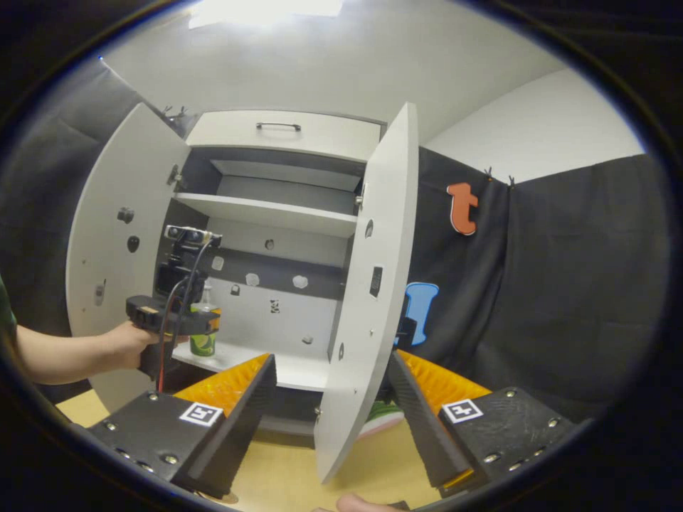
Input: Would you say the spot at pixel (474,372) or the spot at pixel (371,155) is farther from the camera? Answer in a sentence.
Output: That would be the spot at pixel (474,372).
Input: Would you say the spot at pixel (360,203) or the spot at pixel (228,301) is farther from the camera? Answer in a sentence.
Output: That would be the spot at pixel (228,301).
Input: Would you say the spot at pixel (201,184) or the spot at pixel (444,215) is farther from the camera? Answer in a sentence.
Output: That would be the spot at pixel (444,215).
